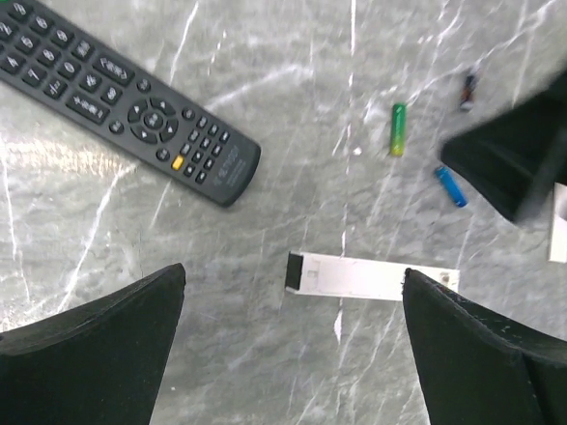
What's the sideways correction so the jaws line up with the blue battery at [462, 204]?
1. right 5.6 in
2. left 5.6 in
1

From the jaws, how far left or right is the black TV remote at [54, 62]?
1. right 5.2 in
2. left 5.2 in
2

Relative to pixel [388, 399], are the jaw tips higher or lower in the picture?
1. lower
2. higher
2

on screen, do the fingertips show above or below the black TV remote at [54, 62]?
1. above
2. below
2

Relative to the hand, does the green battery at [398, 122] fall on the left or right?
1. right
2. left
1

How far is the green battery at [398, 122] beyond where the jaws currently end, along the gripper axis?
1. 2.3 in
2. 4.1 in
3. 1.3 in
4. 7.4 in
4

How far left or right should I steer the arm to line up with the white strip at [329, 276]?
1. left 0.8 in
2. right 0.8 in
2

